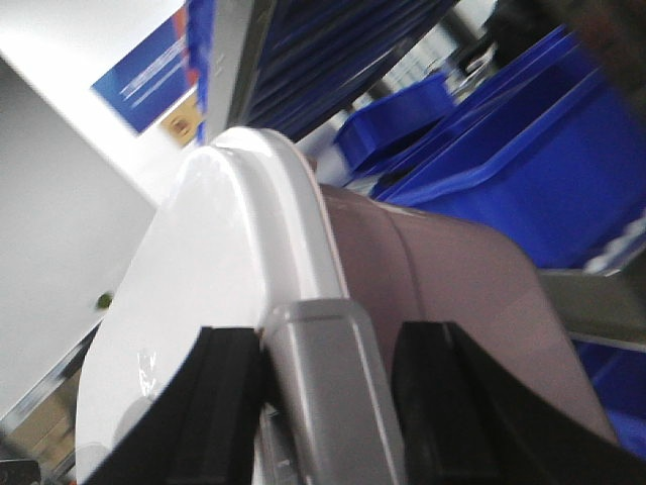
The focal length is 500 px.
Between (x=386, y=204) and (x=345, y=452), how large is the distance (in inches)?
4.40

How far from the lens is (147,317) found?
19.3 cm

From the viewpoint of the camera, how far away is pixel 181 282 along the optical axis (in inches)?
6.79

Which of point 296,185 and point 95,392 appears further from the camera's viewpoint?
point 95,392

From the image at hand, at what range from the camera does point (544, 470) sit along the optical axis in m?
0.066

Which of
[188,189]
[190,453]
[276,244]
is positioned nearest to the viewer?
[190,453]

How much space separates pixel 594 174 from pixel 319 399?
595 millimetres

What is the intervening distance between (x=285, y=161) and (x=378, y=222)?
41 millimetres

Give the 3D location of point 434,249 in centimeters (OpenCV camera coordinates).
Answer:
(4.0, 0.8, 17.6)

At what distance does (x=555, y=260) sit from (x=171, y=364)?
535mm

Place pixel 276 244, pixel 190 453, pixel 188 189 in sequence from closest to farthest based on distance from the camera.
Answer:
pixel 190 453 → pixel 276 244 → pixel 188 189

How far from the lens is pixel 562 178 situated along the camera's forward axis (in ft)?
1.896

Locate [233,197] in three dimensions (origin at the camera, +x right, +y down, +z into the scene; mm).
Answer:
(-25, -8, 141)

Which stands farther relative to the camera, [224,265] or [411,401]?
[224,265]

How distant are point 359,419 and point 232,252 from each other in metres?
0.062

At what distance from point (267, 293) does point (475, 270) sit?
0.096 m

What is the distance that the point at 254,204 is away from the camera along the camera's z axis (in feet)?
0.434

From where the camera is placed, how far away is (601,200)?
1.922 feet

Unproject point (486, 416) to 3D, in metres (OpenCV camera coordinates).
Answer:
(0.027, 0.031, 0.083)

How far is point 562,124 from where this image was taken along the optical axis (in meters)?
0.575

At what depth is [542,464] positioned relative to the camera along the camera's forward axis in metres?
0.067

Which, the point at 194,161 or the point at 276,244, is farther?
the point at 194,161

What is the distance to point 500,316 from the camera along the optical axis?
179 millimetres
